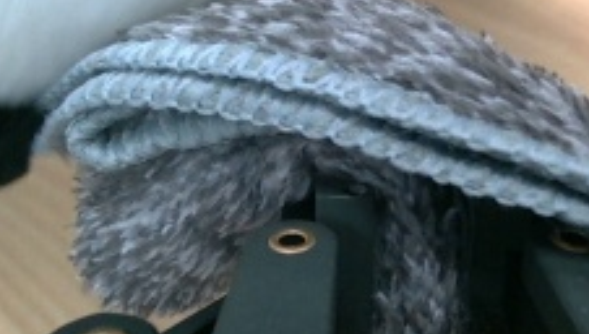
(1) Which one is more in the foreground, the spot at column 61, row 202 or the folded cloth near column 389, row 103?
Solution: the folded cloth near column 389, row 103
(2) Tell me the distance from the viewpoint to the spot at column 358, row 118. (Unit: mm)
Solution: approximately 71 millimetres
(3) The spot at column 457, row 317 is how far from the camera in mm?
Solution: approximately 79 millimetres
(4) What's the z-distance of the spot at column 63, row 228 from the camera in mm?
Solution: approximately 216 millimetres
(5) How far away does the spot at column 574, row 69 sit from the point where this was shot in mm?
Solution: approximately 202 millimetres
